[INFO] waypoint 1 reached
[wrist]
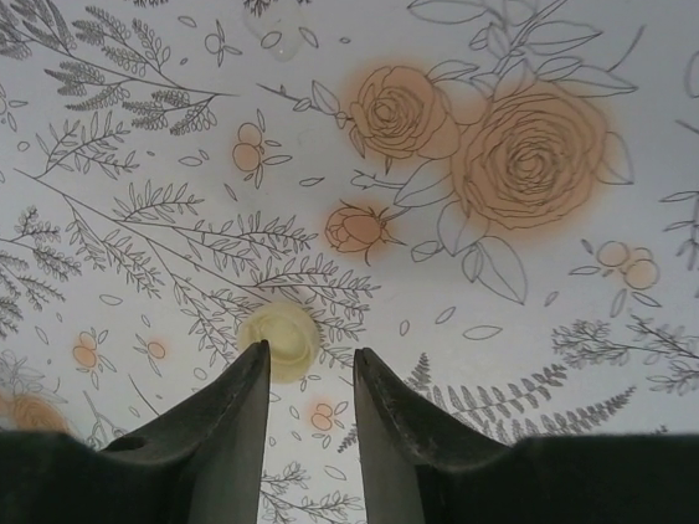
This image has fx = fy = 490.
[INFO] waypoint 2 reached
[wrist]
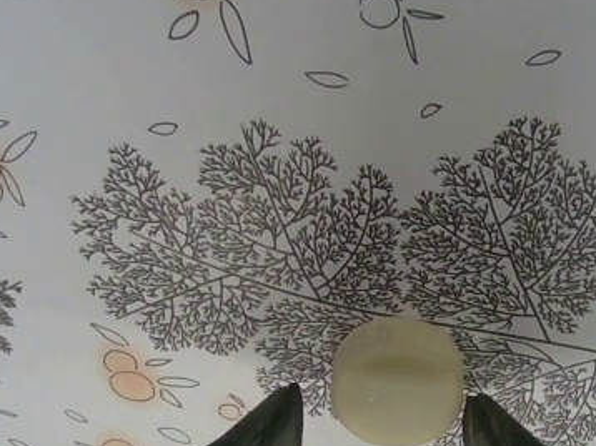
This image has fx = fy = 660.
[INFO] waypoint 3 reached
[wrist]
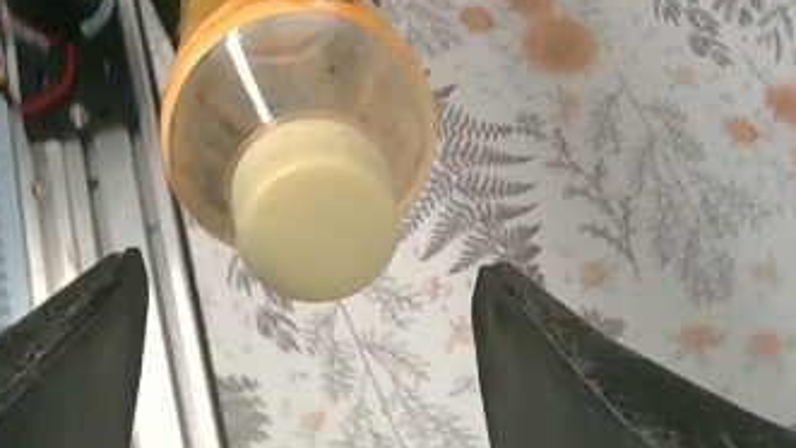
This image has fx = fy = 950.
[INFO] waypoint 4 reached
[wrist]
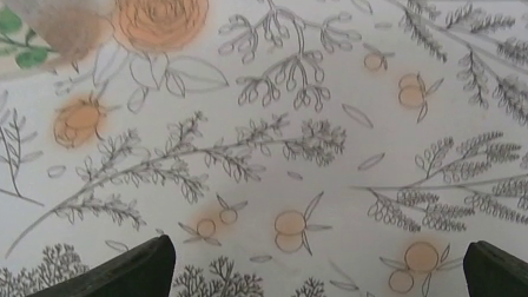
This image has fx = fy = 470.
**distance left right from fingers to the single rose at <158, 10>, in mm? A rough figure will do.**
Left 66 millimeters.

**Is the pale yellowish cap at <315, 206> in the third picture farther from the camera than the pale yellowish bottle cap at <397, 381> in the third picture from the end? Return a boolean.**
True

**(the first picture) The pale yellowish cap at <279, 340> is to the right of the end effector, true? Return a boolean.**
False

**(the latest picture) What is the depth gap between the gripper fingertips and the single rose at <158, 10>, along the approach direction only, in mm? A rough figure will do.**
96 millimeters.

